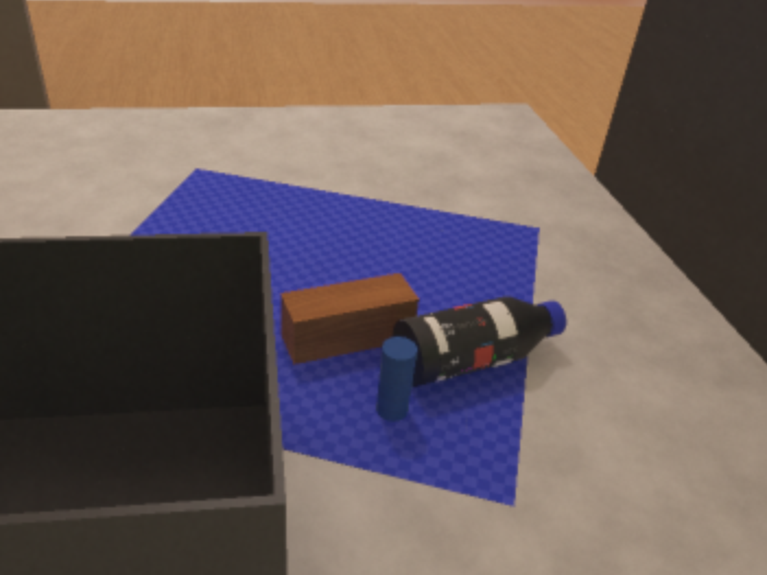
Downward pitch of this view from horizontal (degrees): 36
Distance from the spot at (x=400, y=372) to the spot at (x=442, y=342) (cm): 5
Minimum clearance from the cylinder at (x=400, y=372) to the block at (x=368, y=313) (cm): 6
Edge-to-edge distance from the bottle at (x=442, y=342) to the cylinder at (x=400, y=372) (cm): 1
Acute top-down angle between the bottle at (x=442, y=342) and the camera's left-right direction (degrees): 25
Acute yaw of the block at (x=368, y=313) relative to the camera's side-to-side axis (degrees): 22
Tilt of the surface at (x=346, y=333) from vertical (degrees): 0
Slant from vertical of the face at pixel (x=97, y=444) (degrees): 90
